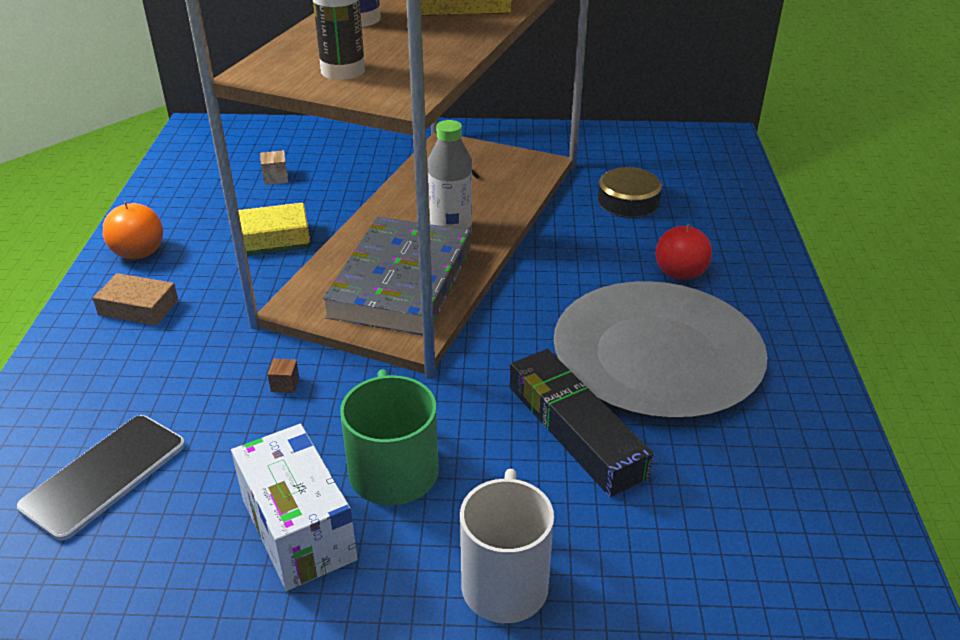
I need to know which of the spot at pixel 855,41 and the spot at pixel 373,325 is farther from the camera. Answer: the spot at pixel 855,41
What is the distance between the camera and the mug located at 506,572? Measure in m. Answer: 0.722 m
Tell me if the plate located at 661,349 is beyond 0.44 m from the camera. Answer: yes
Depth of the cube located at 283,375 from the viewer? Measure in m. Answer: 0.967 m
Work out how far the block located at 274,167 is from the camera's viewpoint. Measure in m. Answer: 1.310 m
Please tell me whether the spot at pixel 269,597 or the spot at pixel 746,363 is farther from the camera. Answer: the spot at pixel 746,363
